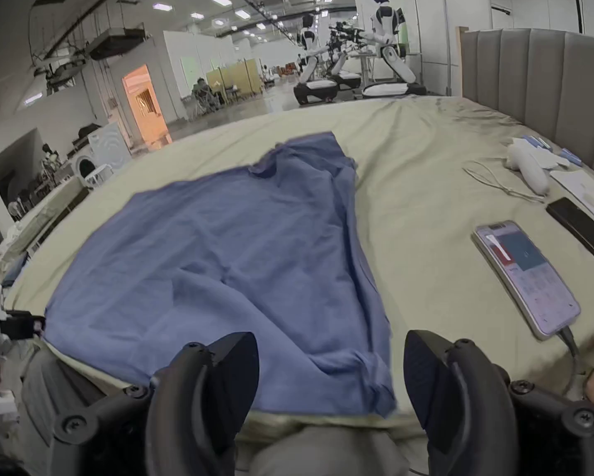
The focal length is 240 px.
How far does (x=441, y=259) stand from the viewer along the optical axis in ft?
0.701

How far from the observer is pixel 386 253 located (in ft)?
0.784

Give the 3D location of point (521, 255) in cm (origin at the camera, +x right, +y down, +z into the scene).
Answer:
(24.1, 2.0, 17.5)

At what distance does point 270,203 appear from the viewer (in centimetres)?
36.2

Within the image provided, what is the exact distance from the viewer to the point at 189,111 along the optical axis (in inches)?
244.42

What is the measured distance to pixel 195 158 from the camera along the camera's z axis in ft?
2.312

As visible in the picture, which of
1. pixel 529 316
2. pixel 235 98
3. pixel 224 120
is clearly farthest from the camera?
pixel 235 98

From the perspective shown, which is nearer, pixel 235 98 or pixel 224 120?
pixel 224 120

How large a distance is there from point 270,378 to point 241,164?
1.595ft

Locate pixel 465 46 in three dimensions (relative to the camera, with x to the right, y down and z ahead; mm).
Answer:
(719, -874, 631)

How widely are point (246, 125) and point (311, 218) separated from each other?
0.811 metres

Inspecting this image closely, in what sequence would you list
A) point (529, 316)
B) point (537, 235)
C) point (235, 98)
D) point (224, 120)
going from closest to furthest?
1. point (529, 316)
2. point (537, 235)
3. point (224, 120)
4. point (235, 98)

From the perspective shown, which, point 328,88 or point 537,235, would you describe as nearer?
point 537,235

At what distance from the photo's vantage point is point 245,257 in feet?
0.905

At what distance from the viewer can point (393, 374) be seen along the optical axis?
0.489 feet

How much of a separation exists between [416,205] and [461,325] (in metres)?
0.178

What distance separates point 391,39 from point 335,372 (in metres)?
2.691

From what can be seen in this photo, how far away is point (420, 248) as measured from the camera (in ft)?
0.758

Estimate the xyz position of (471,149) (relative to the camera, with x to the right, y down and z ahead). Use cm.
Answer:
(36.4, -19.1, 38.3)

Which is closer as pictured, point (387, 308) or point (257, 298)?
point (387, 308)

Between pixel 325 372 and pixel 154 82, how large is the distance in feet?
28.001

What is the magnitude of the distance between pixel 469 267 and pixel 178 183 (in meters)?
0.598

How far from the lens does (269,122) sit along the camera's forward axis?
859 millimetres
